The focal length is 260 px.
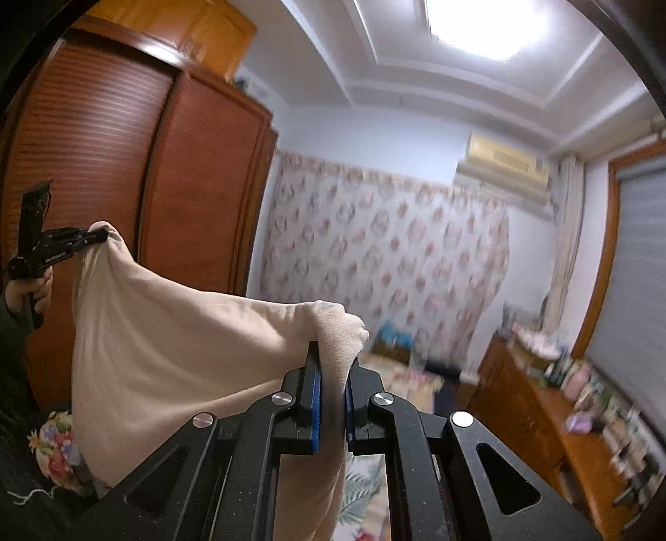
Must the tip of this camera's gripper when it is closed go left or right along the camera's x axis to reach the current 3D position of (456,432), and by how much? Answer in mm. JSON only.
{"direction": "right", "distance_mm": 38}

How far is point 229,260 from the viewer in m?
1.494

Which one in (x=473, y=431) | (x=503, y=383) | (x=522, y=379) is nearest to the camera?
(x=473, y=431)

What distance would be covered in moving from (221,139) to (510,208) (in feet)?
7.631

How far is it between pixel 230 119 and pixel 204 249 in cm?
70.9

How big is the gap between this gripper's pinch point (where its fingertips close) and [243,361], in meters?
0.053

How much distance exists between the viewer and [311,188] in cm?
238.8

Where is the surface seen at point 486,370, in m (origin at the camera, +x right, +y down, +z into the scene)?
(1.410, 0.777, 1.952)

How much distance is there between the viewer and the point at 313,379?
3.71 inches

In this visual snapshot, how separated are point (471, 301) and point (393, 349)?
835 millimetres

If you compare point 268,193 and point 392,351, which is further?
point 268,193

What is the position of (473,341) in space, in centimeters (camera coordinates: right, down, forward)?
(134.1, 53.4, 214.3)

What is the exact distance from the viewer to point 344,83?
179.7cm

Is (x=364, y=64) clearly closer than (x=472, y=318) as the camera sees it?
Yes

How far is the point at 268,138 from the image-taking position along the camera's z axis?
1.415 metres

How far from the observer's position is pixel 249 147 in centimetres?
129.7

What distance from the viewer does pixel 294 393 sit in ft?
0.291

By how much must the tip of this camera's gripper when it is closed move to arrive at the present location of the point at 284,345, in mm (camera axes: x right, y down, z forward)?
(-25, -4, 4)

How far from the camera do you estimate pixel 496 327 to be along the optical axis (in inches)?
81.29

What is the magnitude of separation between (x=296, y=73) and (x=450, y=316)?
2.576m

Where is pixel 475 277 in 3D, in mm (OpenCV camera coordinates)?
(1278, -66, 2045)

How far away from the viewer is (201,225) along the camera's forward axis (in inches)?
46.64

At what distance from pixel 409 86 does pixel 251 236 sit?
1.765 meters

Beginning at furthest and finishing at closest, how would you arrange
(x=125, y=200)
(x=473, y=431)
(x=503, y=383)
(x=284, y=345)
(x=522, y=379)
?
(x=503, y=383) > (x=522, y=379) > (x=125, y=200) > (x=284, y=345) > (x=473, y=431)

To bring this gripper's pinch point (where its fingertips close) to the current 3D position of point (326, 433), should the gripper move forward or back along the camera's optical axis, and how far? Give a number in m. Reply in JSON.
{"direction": "back", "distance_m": 0.033}

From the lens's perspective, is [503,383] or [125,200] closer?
[125,200]

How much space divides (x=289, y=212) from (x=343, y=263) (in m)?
0.753
